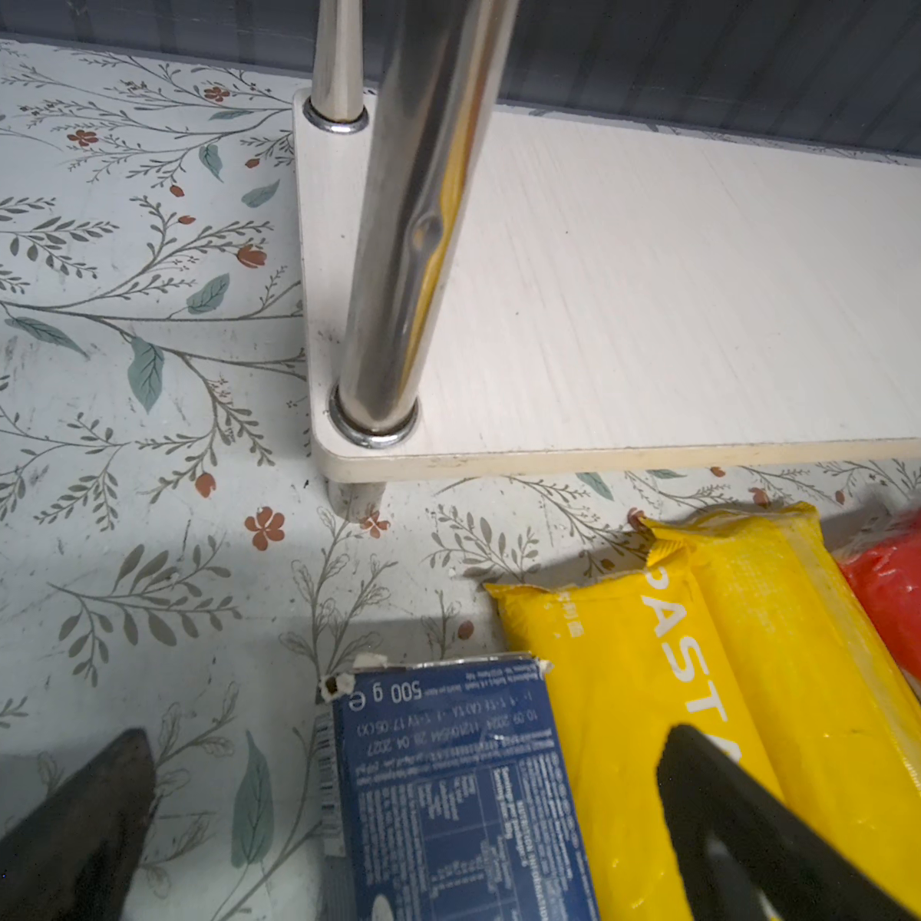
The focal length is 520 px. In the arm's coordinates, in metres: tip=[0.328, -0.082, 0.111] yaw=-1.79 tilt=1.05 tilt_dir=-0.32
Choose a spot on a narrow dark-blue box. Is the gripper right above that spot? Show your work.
Narrow dark-blue box: pixel (449, 807)
Spot straight below the gripper: (365, 773)
Offset right in the picture ≈ 0.025 m
Offset up in the picture ≈ -0.008 m
Picture right, in the arm's axes = (cos(yaw), sin(yaw)) = (cos(-1.79), sin(-1.79)) = (-0.217, -0.976)
Picture up, in the arm's axes = (-sin(yaw), cos(yaw)) = (0.976, -0.217)
Move = offset right × picture right + offset up × picture up = 0.025 × (-0.217, -0.976) + (-0.008) × (0.976, -0.217) = (-0.013, -0.023) m
New position = tip + move = (0.328, -0.082) + (-0.013, -0.023) = (0.315, -0.105) m
Length of the move = √((-0.013)² + (-0.023)²) = 0.026 m
Lined up (within 0.02 m)? 0.026 ≥ 0.02, so no
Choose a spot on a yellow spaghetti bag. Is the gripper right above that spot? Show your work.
Yellow spaghetti bag: pixel (869, 775)
Spot straight below the gripper: (365, 773)
Offset right in the picture ≈ 0.179 m
Offset up in the picture ≈ 0.002 m
Picture right, in the arm's axes = (cos(yaw), sin(yaw)) = (cos(-1.79), sin(-1.79)) = (-0.217, -0.976)
Picture up, in the arm's axes = (-sin(yaw), cos(yaw)) = (0.976, -0.217)
Move = offset right × picture right + offset up × picture up = 0.179 × (-0.217, -0.976) + 0.002 × (0.976, -0.217) = (-0.037, -0.175) m
New position = tip + move = (0.328, -0.082) + (-0.037, -0.175) = (0.291, -0.257) m
Length of the move = √((-0.037)² + (-0.175)²) = 0.179 m
Lined up (within 0.02 m)? 0.179 ≥ 0.02, so no
